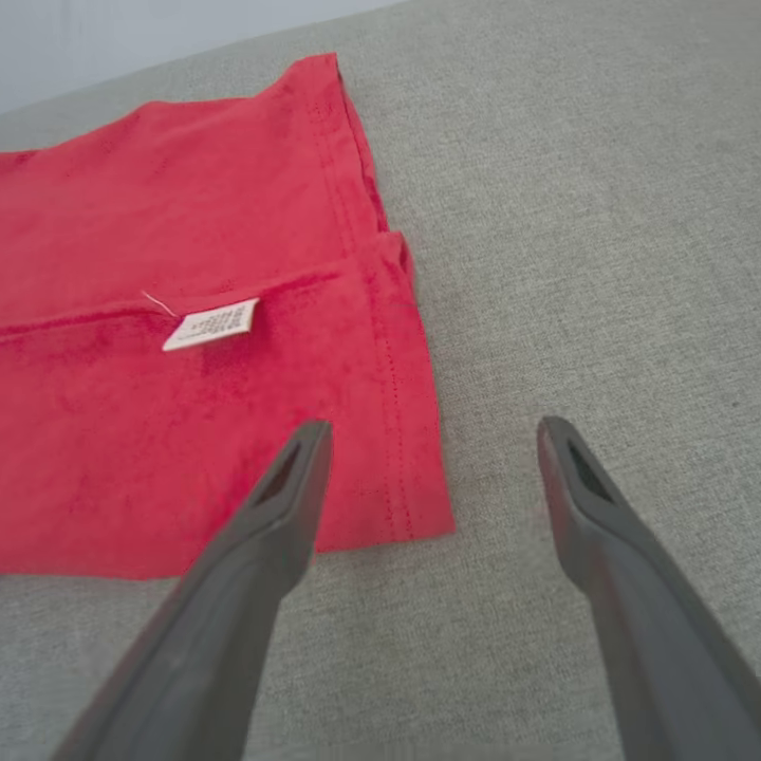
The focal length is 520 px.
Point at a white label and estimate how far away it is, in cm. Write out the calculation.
Pixel: (227, 320)
Edge pixels: (170, 335), (251, 314)
Span in the image = √((251 - 170)² + (335 - 314)²) = 84 px
True span ≈ 3.0 cm
Depth = focal length × true span / span in the image = 520 × 3.0 / 84 = 18.6 cm
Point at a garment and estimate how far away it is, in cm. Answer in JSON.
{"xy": [7, 442], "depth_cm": 17.5}
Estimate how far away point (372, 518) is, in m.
0.154
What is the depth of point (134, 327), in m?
0.189
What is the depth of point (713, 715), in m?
0.056
